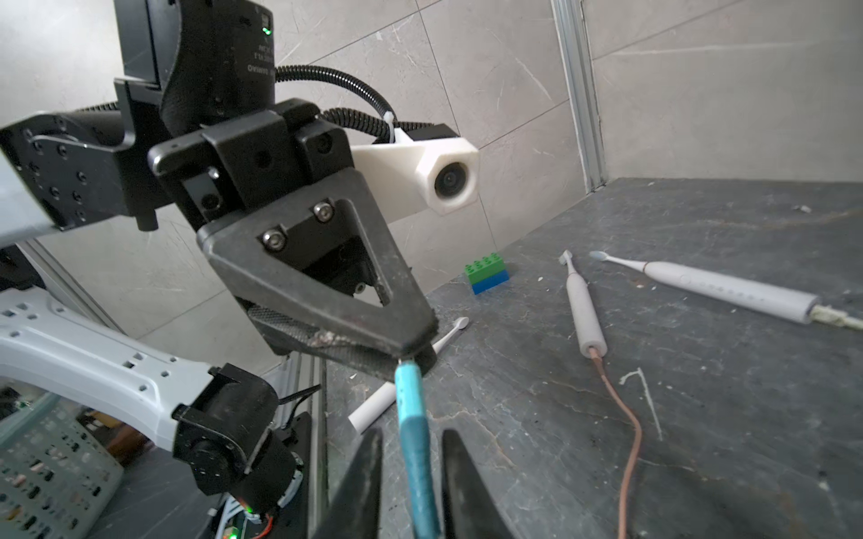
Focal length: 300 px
With the gripper as reference, the white electric toothbrush at (724,290) sits to the right.
The distance from the camera to the white electric toothbrush at (724,290) is 298 millimetres.
